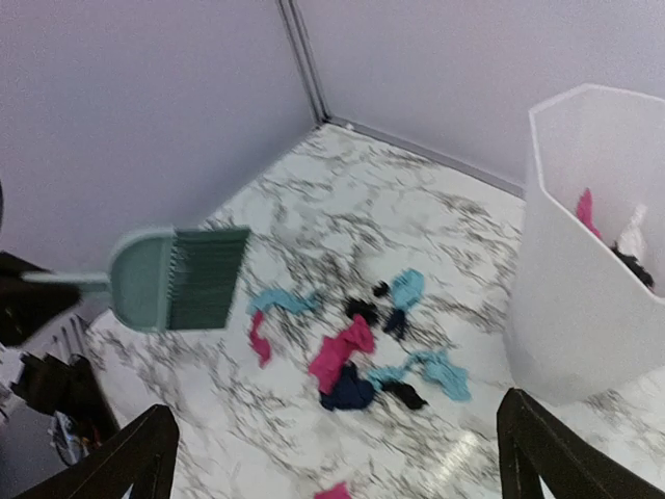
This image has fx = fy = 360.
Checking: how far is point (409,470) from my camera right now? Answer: about 33.8 centimetres
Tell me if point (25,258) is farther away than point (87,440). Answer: yes
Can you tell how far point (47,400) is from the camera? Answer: about 37.4 centimetres
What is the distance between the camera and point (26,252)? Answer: about 49.8 centimetres
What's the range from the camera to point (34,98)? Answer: about 40.5 centimetres
